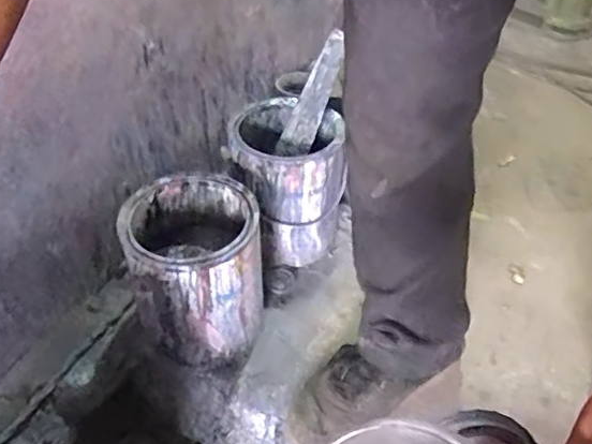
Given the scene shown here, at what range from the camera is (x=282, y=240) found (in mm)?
927

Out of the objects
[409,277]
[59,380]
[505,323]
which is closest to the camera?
[409,277]

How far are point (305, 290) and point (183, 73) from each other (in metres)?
0.370

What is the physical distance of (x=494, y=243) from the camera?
3.439 feet

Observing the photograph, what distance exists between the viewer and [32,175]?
2.344 feet

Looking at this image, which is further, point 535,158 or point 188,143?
point 535,158

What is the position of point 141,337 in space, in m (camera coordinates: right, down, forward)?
(-0.219, 0.163, 0.888)

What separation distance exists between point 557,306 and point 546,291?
0.089 ft

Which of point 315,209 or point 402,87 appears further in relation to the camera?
point 315,209

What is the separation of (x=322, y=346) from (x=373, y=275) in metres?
0.210

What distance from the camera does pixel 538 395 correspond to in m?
0.817

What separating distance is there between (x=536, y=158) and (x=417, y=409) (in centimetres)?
60.8

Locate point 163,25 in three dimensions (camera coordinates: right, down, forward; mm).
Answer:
(-175, -260, 829)

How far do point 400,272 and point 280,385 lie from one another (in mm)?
253

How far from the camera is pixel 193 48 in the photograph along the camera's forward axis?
3.049ft

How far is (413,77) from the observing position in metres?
0.515

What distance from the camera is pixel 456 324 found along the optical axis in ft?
2.419

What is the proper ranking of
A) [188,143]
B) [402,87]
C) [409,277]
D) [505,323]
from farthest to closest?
[188,143] > [505,323] > [409,277] > [402,87]

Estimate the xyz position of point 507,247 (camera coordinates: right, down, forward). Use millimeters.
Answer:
(347, 41, 1033)

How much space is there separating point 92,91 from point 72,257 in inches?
9.23

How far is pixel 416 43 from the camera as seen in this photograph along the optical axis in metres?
0.503

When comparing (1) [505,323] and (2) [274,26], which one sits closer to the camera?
(1) [505,323]

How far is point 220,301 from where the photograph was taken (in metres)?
0.748
